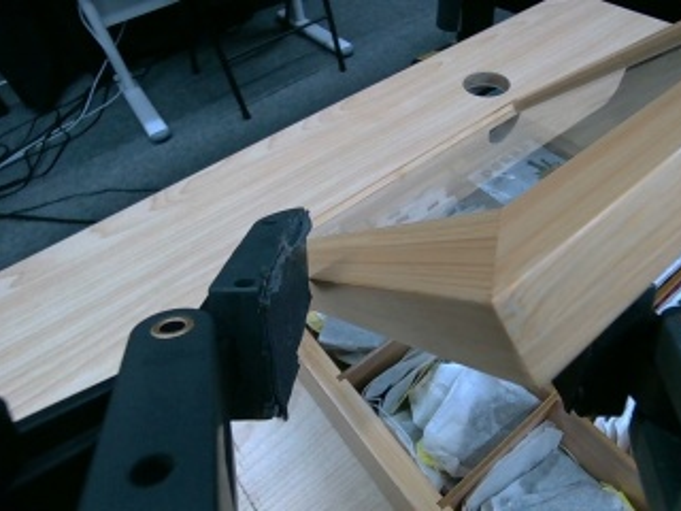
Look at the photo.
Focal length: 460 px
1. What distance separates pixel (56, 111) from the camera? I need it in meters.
Looks like 1.837 meters.
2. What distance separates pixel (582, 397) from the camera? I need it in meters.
Looks like 0.081 meters.
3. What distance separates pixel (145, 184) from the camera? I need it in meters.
Looks like 1.498 meters.
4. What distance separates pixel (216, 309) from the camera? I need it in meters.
Looks like 0.081 meters.
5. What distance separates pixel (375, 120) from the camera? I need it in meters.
Looks like 0.463 meters.
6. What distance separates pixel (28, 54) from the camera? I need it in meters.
Looks like 1.737 meters.
